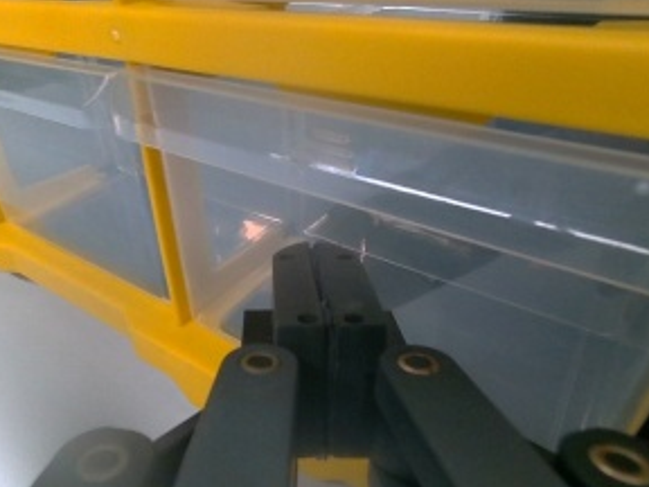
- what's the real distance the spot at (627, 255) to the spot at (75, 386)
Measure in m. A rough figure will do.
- roughly 0.17 m
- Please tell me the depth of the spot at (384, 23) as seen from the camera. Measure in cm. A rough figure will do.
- roughly 8 cm
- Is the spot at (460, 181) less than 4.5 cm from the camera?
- no
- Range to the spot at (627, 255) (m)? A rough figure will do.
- roughly 0.07 m
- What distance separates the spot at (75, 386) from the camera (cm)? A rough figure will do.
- roughly 16 cm
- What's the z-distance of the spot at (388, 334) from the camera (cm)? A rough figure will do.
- roughly 9 cm
